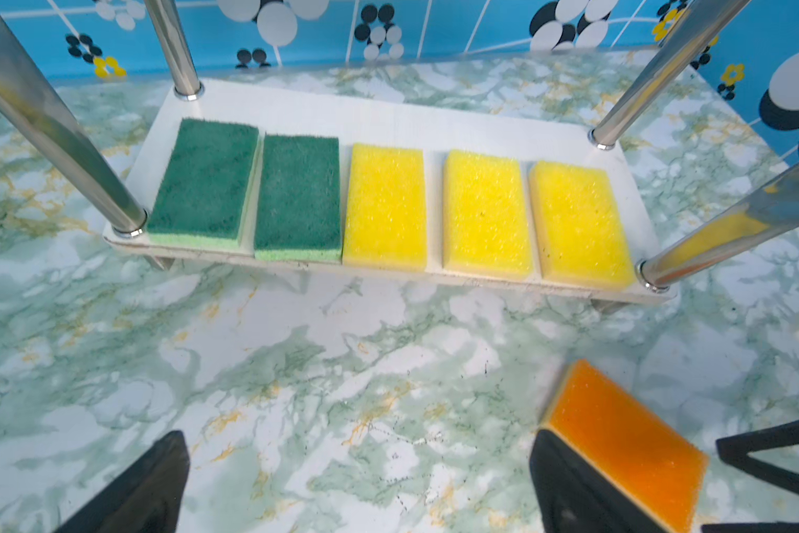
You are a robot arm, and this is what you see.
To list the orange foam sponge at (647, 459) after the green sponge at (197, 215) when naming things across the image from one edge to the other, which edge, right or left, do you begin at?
left
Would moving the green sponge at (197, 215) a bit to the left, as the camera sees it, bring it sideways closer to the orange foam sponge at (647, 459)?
no
